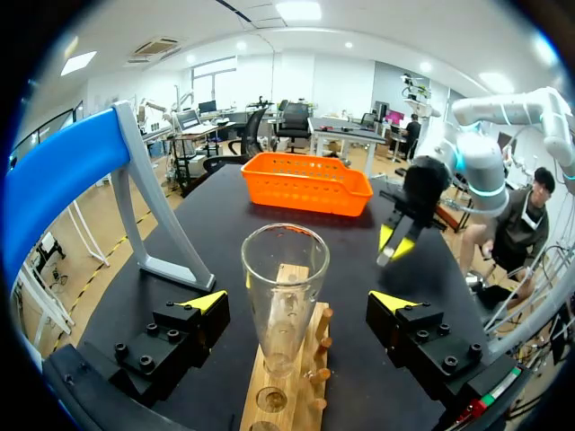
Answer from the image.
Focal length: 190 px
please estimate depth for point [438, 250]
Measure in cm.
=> I'd estimate 34.5 centimeters.
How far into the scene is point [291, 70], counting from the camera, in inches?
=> Point [291, 70] sits about 146.4 inches away.
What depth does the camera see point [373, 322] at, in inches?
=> Its depth is about 3.6 inches.
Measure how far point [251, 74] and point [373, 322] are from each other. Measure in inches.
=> Approximately 226.7 inches.
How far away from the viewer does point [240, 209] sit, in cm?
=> It's roughly 42.6 centimeters from the lens.
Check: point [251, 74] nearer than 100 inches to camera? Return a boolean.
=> false
